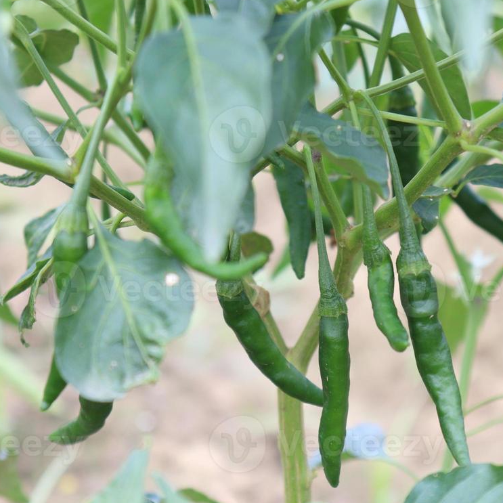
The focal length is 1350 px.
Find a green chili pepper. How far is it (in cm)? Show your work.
Position in the image: (426, 319)
Opposite edges: (366, 95), (462, 462)
Span in the image = √((462 − 366)² + (462 − 95)²) = 379 px
Physical span ≈ 11.8 cm
Distance from the camera = focal length × physical span / span in the image = 1350 × 11.8 / 379 = 42.0 cm
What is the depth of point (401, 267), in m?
0.41
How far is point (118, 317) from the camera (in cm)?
35.8
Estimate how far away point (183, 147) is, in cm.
32.0
